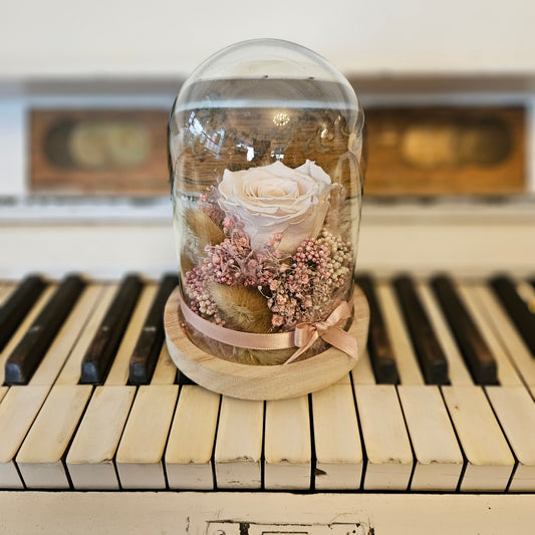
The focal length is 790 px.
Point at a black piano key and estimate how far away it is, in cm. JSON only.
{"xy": [151, 335], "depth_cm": 42.6}
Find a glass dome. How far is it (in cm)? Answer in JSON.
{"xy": [265, 193], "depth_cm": 35.2}
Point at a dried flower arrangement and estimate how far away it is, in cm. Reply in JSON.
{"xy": [267, 255], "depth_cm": 36.1}
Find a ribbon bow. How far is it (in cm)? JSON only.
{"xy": [326, 333], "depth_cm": 38.2}
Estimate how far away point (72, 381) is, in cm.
40.7
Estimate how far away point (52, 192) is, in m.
0.483
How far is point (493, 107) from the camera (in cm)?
47.2
